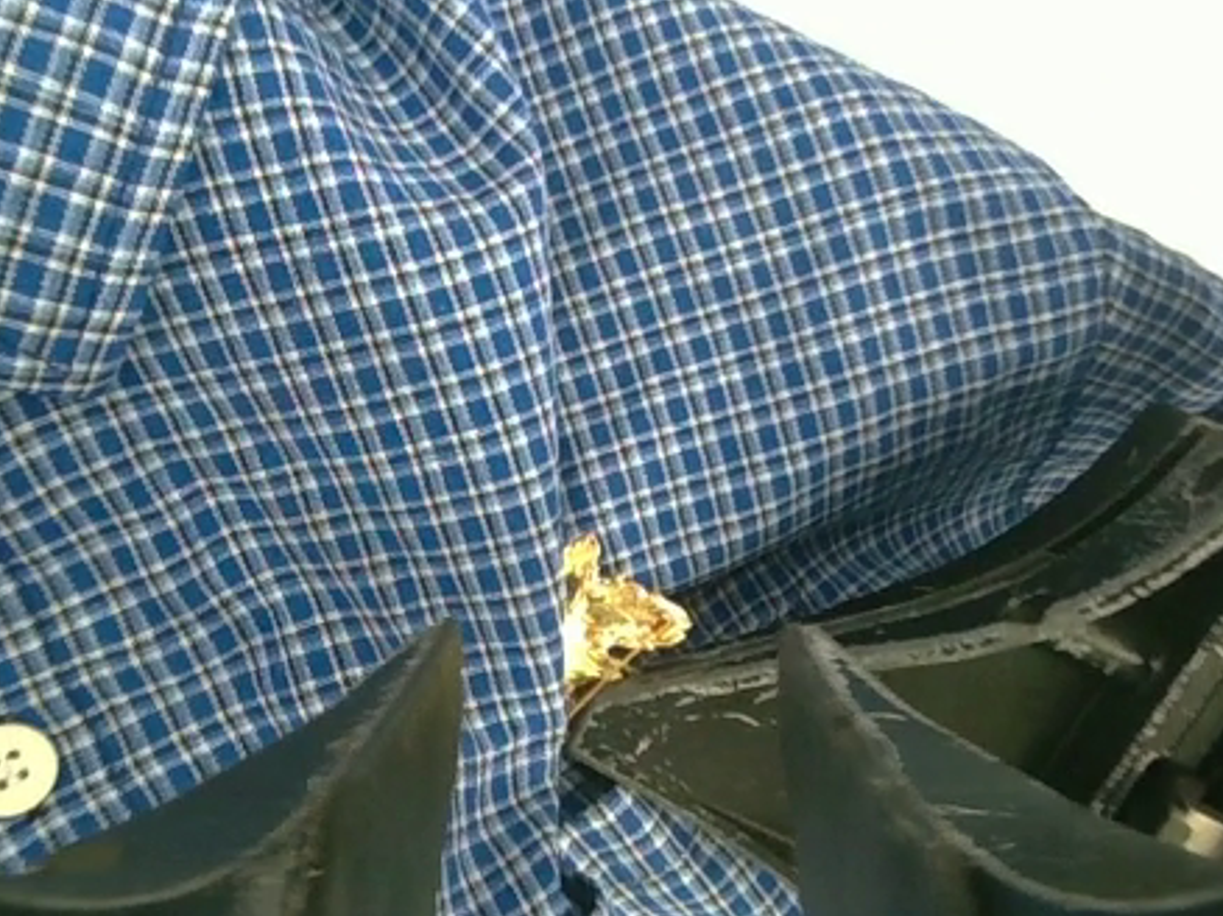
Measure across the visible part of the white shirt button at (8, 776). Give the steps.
True size: about 1.3 cm
Endpoints: (8, 724), (8, 819)
Apparent size = 819 - 724 = 95 px
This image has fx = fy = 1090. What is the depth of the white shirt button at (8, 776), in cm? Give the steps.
Distance = focal length * true size / apparent size = 1090 * 1.3 / 95 = 14.9 cm
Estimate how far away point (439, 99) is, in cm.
17.0
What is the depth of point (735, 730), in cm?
18.6
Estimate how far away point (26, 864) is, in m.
0.154
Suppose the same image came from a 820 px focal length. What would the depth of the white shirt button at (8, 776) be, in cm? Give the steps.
Distance = focal length * true size / apparent size = 820 * 1.3 / 95 = 11.2 cm
